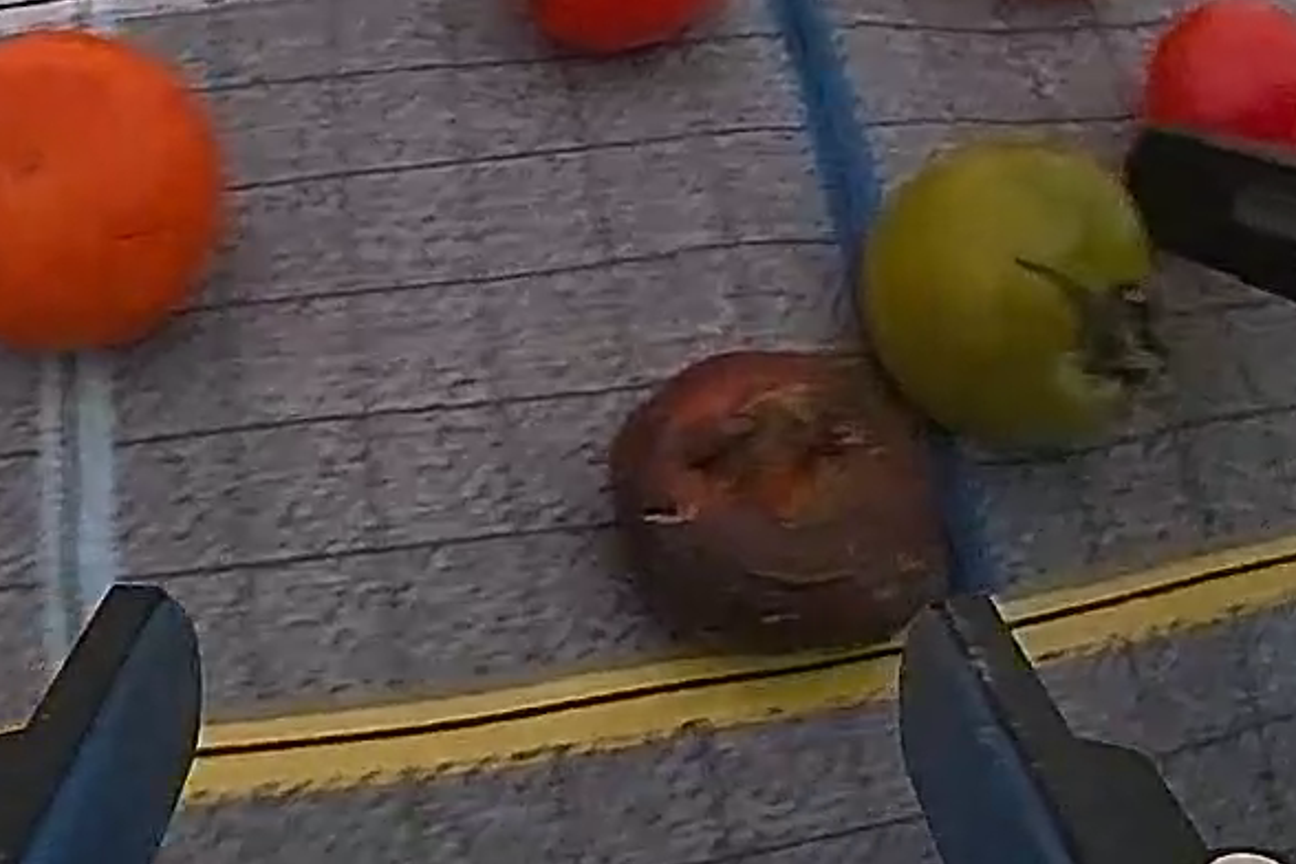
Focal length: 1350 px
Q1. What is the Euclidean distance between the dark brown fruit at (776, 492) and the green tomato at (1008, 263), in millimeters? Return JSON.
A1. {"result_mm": 35}

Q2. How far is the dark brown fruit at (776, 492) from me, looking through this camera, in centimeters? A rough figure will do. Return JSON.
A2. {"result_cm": 14}

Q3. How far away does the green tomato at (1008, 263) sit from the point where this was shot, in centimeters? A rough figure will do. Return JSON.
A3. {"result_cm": 14}

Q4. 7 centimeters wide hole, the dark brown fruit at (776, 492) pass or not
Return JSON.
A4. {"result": true}

